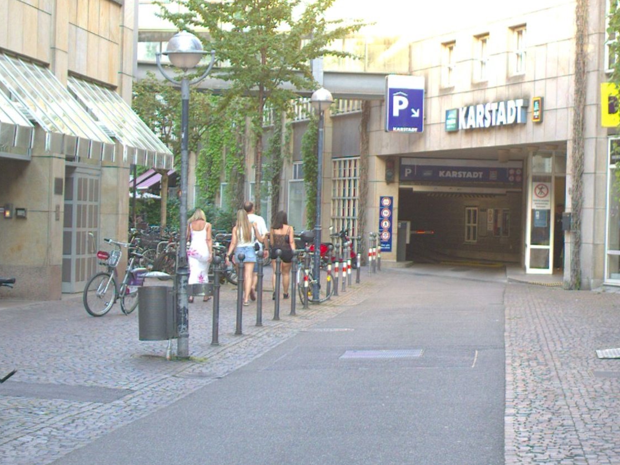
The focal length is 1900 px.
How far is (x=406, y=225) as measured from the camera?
55487 millimetres

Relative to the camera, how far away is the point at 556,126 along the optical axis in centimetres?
4342

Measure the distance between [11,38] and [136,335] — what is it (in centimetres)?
645

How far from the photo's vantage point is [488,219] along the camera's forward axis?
62.0 meters

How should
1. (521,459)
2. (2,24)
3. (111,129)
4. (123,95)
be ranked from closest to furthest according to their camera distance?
(521,459) → (2,24) → (111,129) → (123,95)

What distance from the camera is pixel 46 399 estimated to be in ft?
51.1

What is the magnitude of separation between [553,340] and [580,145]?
20.7 metres

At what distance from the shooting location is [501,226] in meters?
60.7

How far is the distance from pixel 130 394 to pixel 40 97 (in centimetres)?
1113

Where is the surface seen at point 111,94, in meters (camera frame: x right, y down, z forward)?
(-3.52, -2.42, 33.70)

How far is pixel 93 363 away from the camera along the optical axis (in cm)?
1954

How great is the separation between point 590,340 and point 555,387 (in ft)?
20.8

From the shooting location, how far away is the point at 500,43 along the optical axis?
4781cm

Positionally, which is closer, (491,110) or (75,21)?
(75,21)

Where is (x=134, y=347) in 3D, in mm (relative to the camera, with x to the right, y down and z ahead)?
(-2013, 1311, 21847)

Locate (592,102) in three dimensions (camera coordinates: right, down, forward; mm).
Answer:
(6098, -2788, 41172)

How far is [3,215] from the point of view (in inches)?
1136

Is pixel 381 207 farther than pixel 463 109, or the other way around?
pixel 381 207

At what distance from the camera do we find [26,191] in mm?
31467

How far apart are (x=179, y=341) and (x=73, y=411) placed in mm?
5973

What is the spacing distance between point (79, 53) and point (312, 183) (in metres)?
33.1

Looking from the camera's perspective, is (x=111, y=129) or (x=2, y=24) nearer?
(x=2, y=24)

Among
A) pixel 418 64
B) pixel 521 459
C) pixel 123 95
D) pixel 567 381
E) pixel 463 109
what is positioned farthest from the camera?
pixel 418 64
